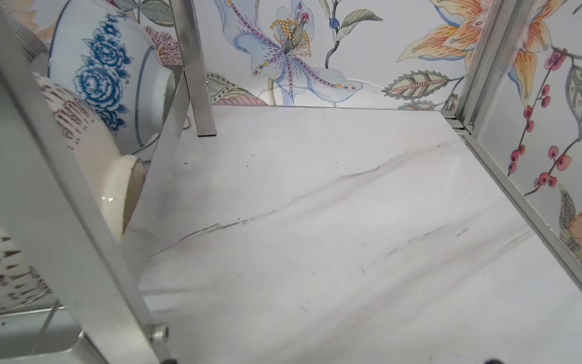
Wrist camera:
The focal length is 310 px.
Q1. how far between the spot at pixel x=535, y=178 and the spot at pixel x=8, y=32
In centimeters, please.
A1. 45.7

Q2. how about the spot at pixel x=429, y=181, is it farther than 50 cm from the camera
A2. No

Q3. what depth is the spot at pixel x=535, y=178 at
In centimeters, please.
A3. 34.7

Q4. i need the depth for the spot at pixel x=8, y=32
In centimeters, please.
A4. 8.0

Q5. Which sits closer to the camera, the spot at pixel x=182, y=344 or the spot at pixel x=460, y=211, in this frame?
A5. spot at pixel x=182, y=344

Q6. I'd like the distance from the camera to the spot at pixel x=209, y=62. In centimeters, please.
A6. 46.3

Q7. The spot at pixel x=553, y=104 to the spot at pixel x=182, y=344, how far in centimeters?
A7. 43.4

